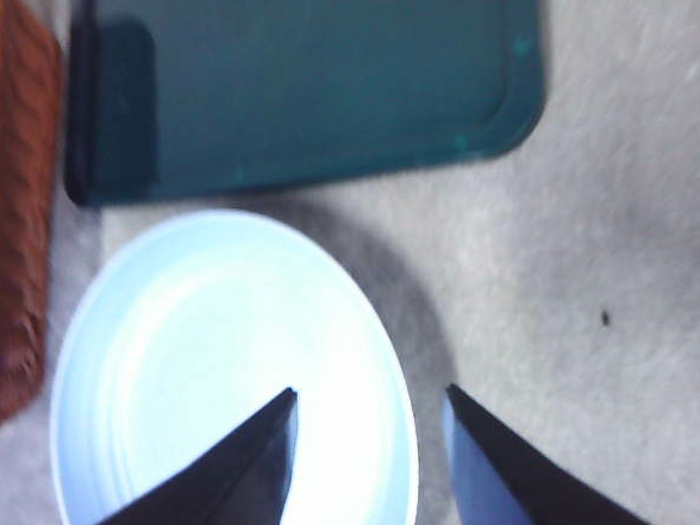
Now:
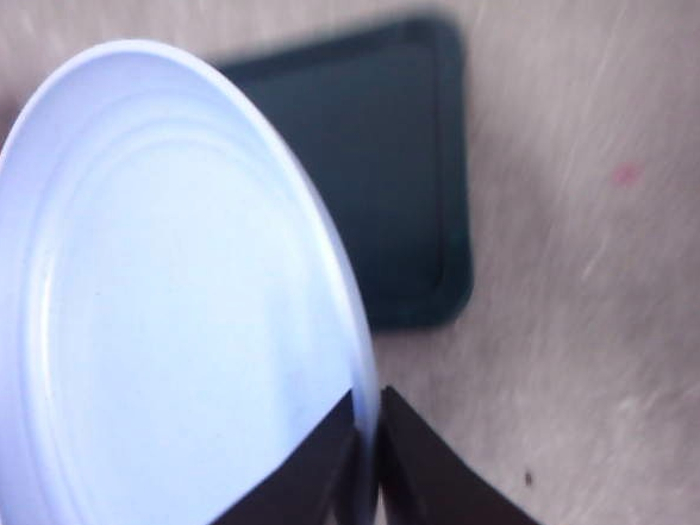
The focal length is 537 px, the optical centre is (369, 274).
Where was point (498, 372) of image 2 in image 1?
[573, 201]
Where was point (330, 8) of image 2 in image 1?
out of view
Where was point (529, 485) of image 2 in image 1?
[606, 324]
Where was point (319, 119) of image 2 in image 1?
out of view
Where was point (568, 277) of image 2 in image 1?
[667, 79]
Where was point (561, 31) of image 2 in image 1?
out of view
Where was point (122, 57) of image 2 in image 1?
out of view
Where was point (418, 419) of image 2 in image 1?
on the gripper
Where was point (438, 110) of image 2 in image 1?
out of view
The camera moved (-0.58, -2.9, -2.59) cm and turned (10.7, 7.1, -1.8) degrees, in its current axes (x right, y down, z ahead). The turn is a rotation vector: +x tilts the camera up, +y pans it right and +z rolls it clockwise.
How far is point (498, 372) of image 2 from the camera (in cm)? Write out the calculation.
In image 1: (573, 201)
Lens distortion: small
With the camera's turn undone = (573, 201) rotated by (-10.7, -7.1, 1.8) degrees = (499, 308)
Shift in y = 308 − 372 = -64 px
Pixels from centre = 308 − 274 = 34 px
Depth = (focal length × move down − pixels from centre × move ahead) ÷ shift = (537 × (-2.9) − 34 × (-2.59)) ÷ (-64) = (-1557.3 − (-88.06)) ÷ (-64) = -1469.24 ÷ (-64) = 23.0 cm
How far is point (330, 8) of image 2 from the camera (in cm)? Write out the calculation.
In image 1: out of view, so can't triangulate
Depth ≈ 30.7 cm
